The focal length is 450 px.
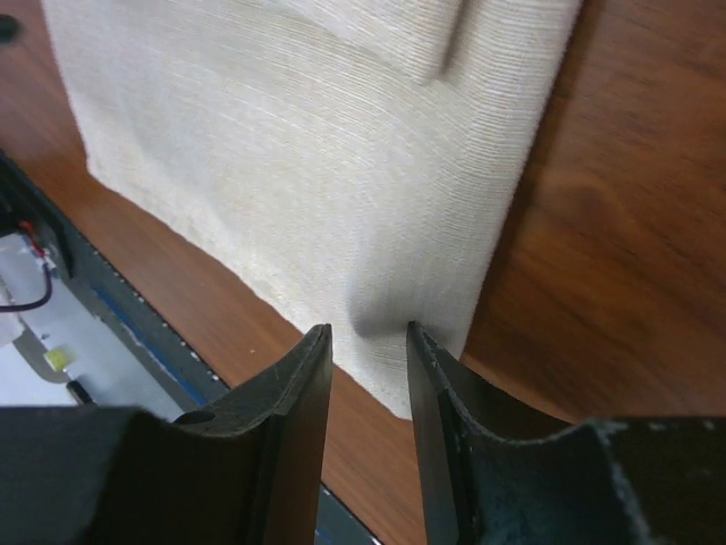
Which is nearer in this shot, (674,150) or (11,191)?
(674,150)

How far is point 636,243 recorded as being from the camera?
0.10m

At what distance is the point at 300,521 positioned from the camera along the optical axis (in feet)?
0.29

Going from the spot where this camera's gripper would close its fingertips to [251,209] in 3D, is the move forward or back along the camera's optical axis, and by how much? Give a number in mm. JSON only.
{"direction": "forward", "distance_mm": 36}

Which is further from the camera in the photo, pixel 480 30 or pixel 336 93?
pixel 336 93

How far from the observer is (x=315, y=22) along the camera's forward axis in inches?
4.74

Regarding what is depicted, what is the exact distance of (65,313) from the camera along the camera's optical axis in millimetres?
560

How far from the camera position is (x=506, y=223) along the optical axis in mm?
118

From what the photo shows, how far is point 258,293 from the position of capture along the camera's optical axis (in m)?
0.21

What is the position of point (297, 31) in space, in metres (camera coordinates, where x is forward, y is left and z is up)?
(0.129, 0.022, 0.072)

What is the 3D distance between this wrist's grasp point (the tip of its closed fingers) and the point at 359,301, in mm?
18

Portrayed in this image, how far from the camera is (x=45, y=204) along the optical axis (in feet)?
1.30

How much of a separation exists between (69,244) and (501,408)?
1.460 ft

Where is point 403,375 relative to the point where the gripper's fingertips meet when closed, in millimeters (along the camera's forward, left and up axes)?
(20, -13, -18)

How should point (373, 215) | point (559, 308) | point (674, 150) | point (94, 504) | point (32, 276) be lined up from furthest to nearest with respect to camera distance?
point (32, 276) → point (373, 215) → point (559, 308) → point (674, 150) → point (94, 504)

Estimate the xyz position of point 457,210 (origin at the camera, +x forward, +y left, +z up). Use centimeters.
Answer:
(12.0, -2.3, 1.8)

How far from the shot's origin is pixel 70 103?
25.1 cm

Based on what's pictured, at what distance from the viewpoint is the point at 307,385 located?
0.10m

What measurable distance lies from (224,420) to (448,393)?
1.65 inches

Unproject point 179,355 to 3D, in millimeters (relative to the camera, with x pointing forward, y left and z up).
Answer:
(350, 151, -60)

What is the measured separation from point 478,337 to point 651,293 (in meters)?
0.05

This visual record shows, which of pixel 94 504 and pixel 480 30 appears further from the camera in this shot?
pixel 480 30

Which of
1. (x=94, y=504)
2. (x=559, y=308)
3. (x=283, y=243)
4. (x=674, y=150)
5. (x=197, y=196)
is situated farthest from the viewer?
(x=197, y=196)

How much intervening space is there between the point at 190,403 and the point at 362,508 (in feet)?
0.62

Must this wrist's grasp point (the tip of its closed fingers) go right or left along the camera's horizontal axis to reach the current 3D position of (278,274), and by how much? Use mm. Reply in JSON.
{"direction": "left", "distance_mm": 39}

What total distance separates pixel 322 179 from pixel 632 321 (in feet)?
0.33
